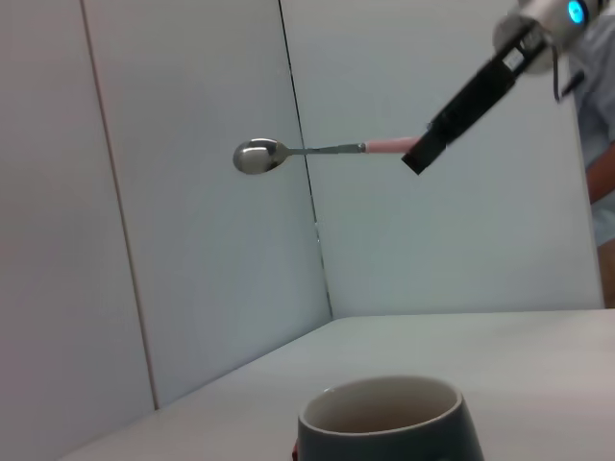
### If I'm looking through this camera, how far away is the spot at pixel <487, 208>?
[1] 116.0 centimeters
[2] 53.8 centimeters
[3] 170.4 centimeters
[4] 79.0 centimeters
4

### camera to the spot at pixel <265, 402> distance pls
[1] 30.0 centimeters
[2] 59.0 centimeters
2

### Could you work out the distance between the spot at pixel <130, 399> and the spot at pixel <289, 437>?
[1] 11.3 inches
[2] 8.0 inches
2

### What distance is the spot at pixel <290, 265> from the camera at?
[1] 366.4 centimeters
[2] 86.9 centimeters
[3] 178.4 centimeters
2

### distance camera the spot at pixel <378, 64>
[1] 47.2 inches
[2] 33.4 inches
2

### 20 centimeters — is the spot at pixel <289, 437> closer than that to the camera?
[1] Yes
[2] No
2

